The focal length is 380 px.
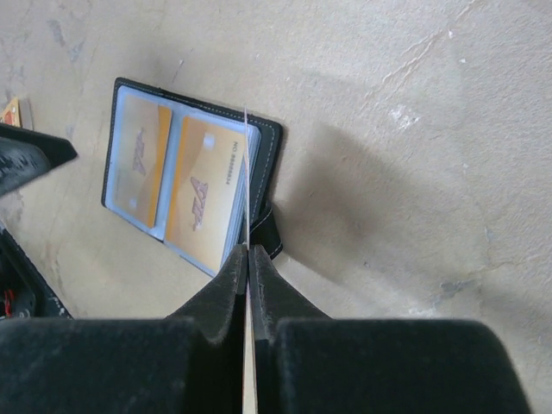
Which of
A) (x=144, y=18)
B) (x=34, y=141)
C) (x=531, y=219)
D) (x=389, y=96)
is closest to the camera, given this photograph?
(x=531, y=219)

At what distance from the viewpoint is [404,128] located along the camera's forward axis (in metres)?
0.166

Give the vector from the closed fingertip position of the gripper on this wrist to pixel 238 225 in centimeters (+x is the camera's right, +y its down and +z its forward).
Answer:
(-1.1, -0.7, 6.7)

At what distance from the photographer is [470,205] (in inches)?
6.06

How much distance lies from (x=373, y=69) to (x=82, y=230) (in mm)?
295

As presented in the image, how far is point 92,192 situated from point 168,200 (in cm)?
11.8

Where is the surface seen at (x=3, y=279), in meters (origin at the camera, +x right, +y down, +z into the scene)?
(-0.329, 0.087, 0.427)

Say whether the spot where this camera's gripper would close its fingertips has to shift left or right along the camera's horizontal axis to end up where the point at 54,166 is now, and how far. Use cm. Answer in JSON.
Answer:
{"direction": "left", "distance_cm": 11.2}

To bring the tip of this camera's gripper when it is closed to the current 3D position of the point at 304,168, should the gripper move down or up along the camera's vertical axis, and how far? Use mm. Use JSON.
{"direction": "up", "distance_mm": 38}

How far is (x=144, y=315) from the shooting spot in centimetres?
29.4

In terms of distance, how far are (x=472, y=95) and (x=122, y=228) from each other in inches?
10.23

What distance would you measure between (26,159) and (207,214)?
101 mm

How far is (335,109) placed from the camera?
184 millimetres

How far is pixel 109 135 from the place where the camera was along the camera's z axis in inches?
11.77

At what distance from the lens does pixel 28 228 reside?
41.8 cm

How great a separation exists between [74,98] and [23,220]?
0.630ft

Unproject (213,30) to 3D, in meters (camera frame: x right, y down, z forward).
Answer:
(-0.038, -0.106, 0.224)

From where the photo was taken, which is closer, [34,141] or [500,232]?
[500,232]

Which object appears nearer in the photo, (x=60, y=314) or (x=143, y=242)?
(x=143, y=242)

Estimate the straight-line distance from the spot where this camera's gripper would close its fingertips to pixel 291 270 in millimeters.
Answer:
64

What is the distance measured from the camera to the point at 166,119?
24.2 cm

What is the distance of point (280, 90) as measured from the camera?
0.658 ft

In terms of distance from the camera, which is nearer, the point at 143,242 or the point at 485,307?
the point at 485,307

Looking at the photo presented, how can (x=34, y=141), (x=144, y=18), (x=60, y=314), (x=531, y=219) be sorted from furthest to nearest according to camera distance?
(x=60, y=314) > (x=144, y=18) > (x=34, y=141) > (x=531, y=219)

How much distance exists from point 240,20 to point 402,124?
0.112 metres

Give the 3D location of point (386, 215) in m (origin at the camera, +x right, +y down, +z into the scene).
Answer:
(0.050, 0.004, 0.174)

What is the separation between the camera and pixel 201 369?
4.2 centimetres
